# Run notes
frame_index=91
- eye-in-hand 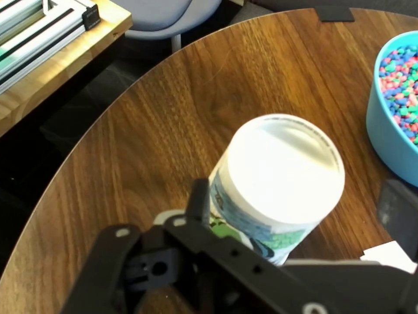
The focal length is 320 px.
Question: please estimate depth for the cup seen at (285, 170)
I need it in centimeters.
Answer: 14.9 cm

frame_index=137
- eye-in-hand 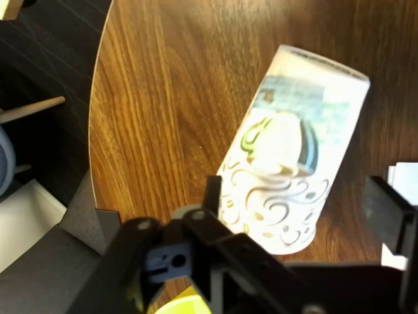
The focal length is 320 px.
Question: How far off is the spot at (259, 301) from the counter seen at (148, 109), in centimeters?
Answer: 23.0 cm

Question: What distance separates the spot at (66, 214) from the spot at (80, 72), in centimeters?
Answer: 64.2 cm

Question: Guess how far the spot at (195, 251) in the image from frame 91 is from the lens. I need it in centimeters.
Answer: 9.4 cm

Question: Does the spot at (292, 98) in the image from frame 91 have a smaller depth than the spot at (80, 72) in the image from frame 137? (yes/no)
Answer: Yes

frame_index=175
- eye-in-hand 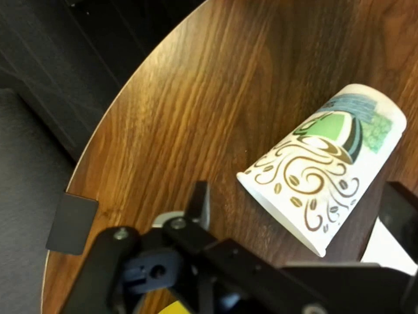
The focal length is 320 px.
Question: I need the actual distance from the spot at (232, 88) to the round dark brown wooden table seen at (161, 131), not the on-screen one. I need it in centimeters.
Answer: 6.6 cm

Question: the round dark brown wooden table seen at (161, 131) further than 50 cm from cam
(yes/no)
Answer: No

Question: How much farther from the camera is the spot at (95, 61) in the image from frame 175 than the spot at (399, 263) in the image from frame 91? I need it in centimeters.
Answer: 93.3 cm

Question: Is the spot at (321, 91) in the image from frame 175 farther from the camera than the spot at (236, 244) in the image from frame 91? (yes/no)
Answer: Yes

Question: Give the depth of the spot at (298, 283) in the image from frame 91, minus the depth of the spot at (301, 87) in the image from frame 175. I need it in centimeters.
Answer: -19.0 cm

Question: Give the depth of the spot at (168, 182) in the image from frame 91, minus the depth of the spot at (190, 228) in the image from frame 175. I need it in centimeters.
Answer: 15.1 cm

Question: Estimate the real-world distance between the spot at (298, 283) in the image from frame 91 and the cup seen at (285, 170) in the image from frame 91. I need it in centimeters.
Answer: 7.9 cm

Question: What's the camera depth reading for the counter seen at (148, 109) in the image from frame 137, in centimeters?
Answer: 28.3 cm

